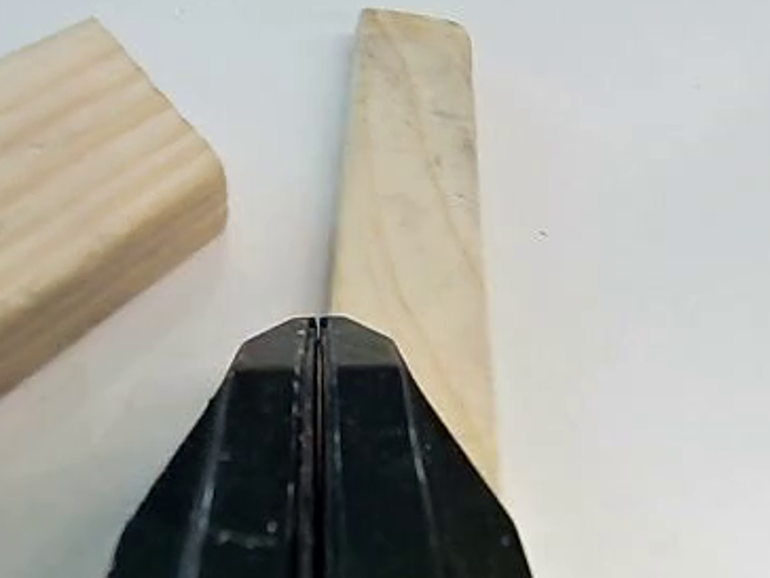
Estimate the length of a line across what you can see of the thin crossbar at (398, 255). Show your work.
Actual size ≈ 3.2 cm
Edge pixels: (334, 260), (483, 249)
Apparent size = √((483 - 334)² + (260 - 249)²) = 149 px
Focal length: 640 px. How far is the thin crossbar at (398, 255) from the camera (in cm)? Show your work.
Depth = focal length · actual size / apparent size = 640 · 3.2 / 149 = 13.7 cm
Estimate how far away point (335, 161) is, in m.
0.152
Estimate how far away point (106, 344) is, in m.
0.123
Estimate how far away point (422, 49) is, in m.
0.163
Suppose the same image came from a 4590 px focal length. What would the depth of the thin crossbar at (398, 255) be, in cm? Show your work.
Depth = focal length · actual size / apparent size = 4590 · 3.2 / 149 = 98.6 cm
